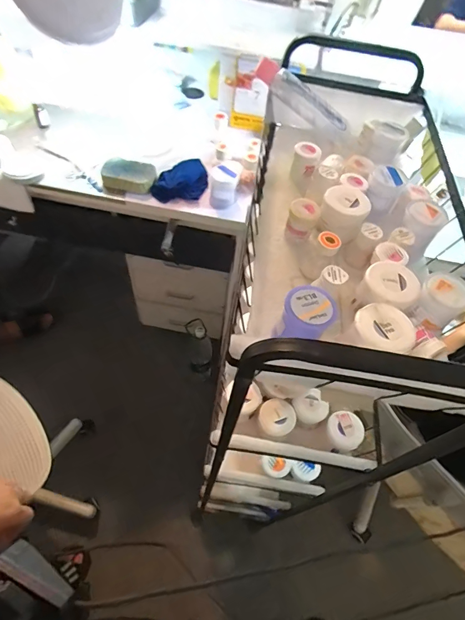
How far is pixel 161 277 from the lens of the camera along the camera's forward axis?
1374 mm

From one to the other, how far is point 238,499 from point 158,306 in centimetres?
77.3

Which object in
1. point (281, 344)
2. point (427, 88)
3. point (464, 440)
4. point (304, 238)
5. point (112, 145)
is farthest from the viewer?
point (112, 145)

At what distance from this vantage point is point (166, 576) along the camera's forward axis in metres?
1.221

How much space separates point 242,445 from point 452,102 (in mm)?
1166

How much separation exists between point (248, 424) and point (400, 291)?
12.06 inches

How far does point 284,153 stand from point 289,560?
4.100 feet

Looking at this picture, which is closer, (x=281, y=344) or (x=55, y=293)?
(x=281, y=344)

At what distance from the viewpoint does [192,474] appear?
138.2 cm

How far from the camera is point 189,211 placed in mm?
881

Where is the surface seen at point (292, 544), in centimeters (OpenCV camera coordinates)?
(19.6, 77.2, 122.2)

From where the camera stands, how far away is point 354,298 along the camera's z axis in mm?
366

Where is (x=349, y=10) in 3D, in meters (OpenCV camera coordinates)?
(0.295, -0.754, 0.934)

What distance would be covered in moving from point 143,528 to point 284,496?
2.023 ft

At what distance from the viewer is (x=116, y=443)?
138.0cm

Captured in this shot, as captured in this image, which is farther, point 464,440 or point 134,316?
point 134,316

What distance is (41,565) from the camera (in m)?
0.305

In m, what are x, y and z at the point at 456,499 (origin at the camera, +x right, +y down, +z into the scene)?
(0.404, 0.342, 0.668)

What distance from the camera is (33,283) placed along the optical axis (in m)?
1.665

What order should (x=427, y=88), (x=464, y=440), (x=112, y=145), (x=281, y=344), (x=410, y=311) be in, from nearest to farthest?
(x=281, y=344)
(x=464, y=440)
(x=410, y=311)
(x=427, y=88)
(x=112, y=145)

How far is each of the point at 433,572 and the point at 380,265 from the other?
1.166 metres

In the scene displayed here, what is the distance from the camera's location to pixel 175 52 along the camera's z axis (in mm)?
1163
